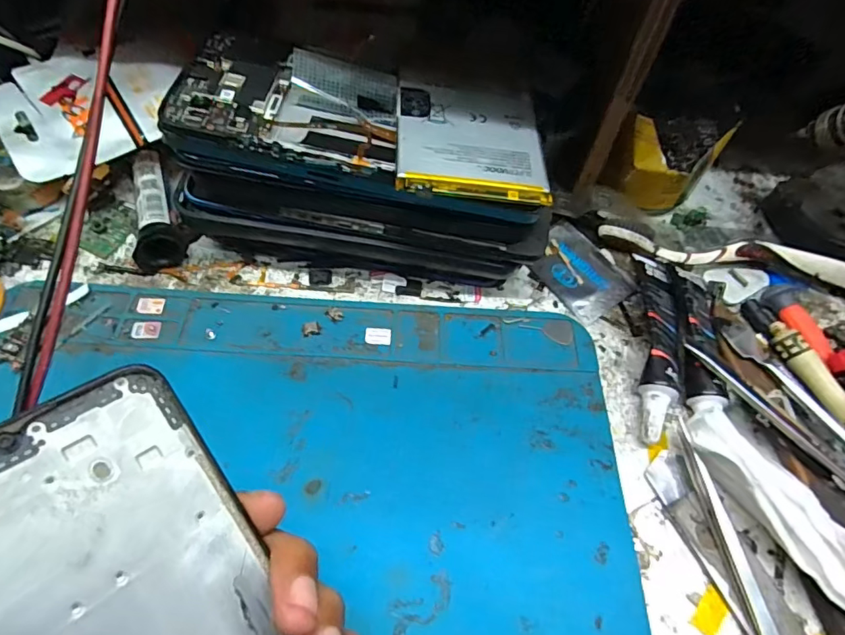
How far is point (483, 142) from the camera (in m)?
0.21
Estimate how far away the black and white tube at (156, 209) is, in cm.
26.9
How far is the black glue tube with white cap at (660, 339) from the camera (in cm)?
24.7
